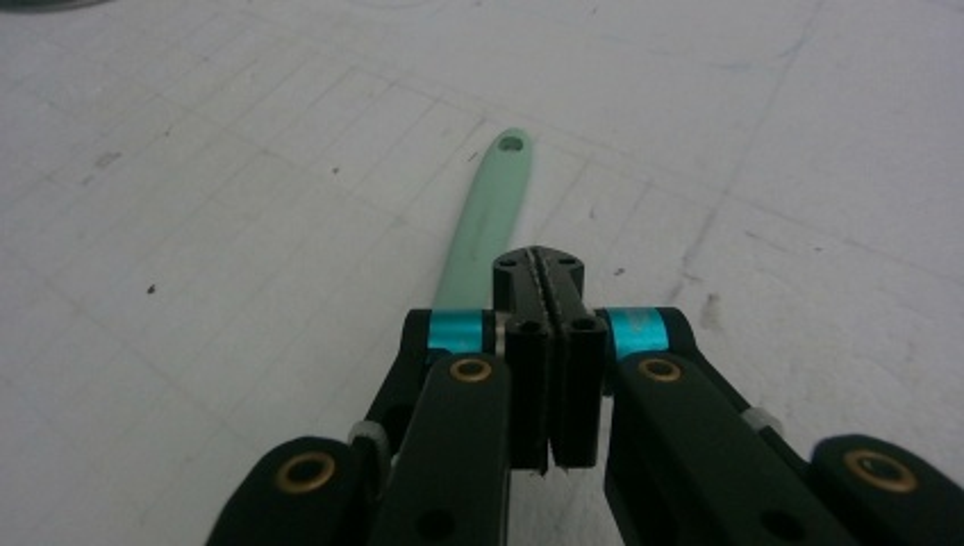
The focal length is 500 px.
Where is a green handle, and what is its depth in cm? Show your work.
Pixel: (483, 214)
Endpoints: (462, 213), (511, 229)
Apparent size = √((511 - 462)² + (229 - 213)²) = 52 px
Actual size ≈ 1.6 cm
Depth = focal length × actual size / apparent size = 500 × 1.6 / 52 = 15.4 cm
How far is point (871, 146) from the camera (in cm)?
15.1
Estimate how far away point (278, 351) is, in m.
0.129
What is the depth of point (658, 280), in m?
0.132
